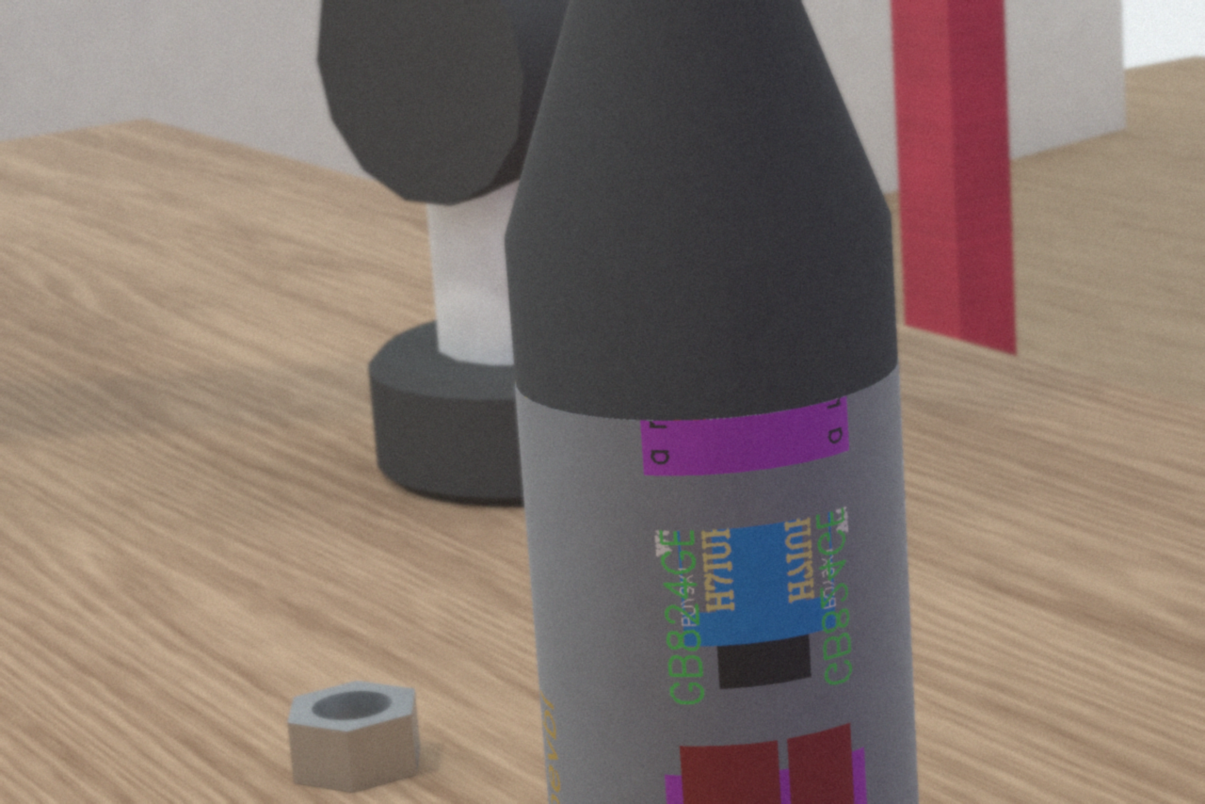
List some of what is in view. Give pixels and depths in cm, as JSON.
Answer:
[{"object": "nut", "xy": [354, 736], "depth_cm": 60.8}]

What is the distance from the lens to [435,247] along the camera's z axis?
2.661ft

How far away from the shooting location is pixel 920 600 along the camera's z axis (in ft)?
2.300

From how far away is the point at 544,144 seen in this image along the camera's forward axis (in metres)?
0.448

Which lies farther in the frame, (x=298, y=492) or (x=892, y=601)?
(x=298, y=492)

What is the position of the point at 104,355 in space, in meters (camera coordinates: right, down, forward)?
(-0.166, -0.016, 0.994)

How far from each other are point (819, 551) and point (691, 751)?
0.036 m

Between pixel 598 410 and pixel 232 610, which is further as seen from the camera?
pixel 232 610

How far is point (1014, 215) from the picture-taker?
521.0 cm

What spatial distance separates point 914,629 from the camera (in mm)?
682

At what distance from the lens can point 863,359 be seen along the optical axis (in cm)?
44.8

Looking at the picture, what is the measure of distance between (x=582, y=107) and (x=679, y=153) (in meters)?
0.018

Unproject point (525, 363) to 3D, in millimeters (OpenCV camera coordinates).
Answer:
(-12, -6, 455)

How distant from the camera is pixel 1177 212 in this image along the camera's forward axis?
514.0 cm

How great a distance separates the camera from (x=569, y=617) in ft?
1.505

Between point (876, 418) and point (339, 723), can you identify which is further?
point (339, 723)

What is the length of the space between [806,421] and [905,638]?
4.7cm

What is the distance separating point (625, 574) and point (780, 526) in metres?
0.025
